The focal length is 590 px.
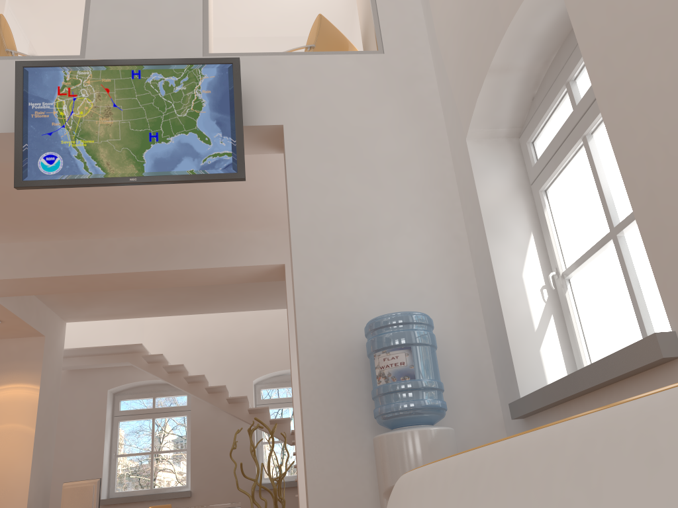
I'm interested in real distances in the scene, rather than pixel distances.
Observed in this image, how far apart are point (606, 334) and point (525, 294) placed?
0.48 m

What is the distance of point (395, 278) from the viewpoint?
3.59 meters

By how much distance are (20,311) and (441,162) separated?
18.3 ft

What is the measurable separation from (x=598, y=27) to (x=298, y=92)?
7.58 ft

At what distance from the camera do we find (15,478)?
23.0ft

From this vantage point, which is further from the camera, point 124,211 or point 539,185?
point 124,211

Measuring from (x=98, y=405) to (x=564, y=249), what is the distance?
818 cm

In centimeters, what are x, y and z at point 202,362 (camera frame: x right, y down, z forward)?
(-224, 179, 965)

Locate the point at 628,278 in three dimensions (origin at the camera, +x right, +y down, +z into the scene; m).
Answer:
(1.29, 0.11, 2.63)

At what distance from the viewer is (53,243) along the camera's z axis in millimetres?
6097

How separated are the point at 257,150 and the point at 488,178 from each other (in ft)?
5.45

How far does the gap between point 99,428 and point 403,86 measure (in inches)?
297

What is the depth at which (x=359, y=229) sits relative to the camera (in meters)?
3.70

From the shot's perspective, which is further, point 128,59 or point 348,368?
point 128,59

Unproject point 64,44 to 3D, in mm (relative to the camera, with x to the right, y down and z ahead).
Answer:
(-1926, -1471, 4121)

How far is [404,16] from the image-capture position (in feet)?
14.6

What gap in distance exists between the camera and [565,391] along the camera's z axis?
7.93 ft

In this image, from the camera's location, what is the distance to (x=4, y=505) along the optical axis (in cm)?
689

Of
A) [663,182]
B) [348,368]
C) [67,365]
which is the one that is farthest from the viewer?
[67,365]

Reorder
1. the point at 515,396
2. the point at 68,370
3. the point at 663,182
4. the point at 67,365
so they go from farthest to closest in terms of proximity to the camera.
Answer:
the point at 68,370 → the point at 67,365 → the point at 515,396 → the point at 663,182

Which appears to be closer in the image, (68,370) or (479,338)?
(479,338)

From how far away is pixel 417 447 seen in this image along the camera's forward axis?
108 inches

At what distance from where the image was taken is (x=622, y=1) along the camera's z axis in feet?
6.59
